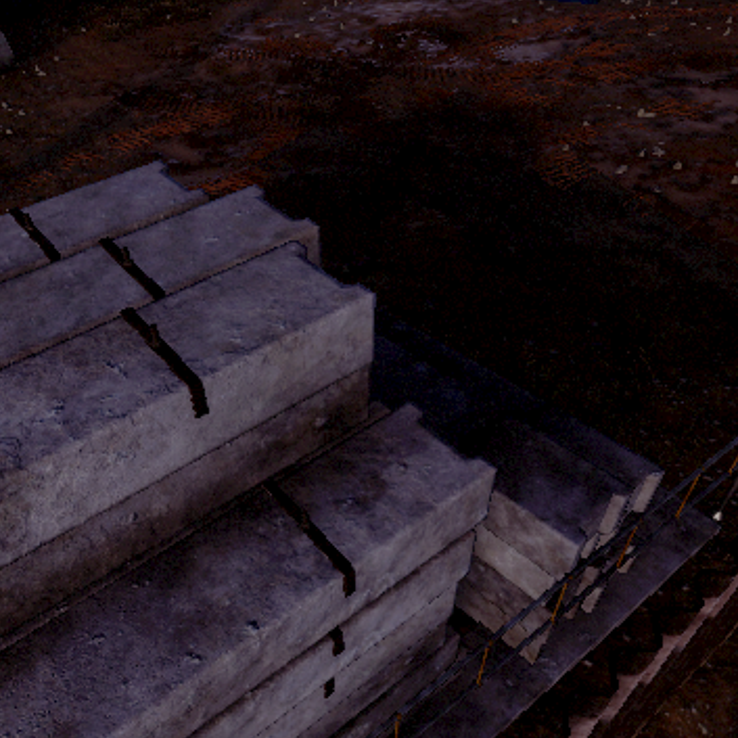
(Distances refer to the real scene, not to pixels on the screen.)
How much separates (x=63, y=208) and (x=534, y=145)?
8981 mm

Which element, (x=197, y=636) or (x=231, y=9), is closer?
(x=197, y=636)

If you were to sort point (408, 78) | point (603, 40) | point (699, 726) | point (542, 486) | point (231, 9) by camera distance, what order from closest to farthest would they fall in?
point (542, 486), point (699, 726), point (408, 78), point (603, 40), point (231, 9)

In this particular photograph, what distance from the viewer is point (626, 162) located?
10454 mm

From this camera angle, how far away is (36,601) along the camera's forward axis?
8.06 ft

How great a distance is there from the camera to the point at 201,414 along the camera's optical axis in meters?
2.50

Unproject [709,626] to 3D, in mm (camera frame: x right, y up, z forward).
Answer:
(3446, -2651, 7118)

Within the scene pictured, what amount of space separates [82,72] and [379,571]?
1479 cm

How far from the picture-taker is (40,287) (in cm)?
289

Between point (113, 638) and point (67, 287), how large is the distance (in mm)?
1518

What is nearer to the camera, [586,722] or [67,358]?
[67,358]

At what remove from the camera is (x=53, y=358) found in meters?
2.53

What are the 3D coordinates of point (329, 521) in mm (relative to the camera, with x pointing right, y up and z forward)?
(-185, -667, 2877)

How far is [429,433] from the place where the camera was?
10.7 ft

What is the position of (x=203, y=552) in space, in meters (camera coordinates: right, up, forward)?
(-0.71, -0.78, 2.74)

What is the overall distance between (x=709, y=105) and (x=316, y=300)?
11453 millimetres

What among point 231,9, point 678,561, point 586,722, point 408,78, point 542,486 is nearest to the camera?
point 542,486

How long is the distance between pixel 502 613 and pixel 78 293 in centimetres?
345

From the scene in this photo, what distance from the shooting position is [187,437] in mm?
2531

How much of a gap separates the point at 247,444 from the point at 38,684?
1.21 m

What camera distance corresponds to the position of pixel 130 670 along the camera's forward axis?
7.75 ft

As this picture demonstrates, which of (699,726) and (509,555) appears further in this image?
(699,726)

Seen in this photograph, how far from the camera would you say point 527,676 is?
15.1 feet
